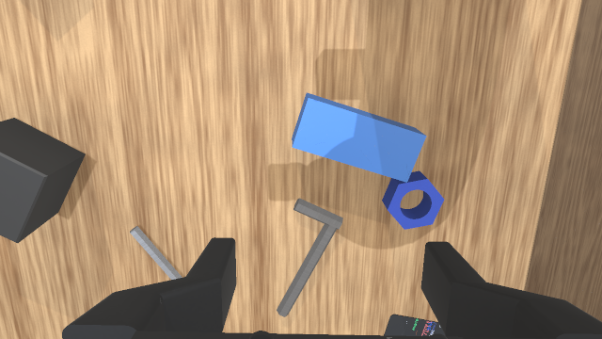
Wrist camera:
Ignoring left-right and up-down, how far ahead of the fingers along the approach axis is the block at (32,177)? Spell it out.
ninety-two millimetres
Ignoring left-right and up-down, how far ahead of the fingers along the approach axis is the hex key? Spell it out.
one hundred thirty-eight millimetres
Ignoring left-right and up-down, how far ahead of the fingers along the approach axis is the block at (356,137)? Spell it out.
one hundred nineteen millimetres
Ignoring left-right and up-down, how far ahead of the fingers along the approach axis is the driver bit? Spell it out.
one hundred thirty-six millimetres
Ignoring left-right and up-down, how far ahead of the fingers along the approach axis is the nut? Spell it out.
one hundred thirty-nine millimetres
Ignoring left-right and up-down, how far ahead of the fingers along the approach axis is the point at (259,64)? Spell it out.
one hundred forty millimetres
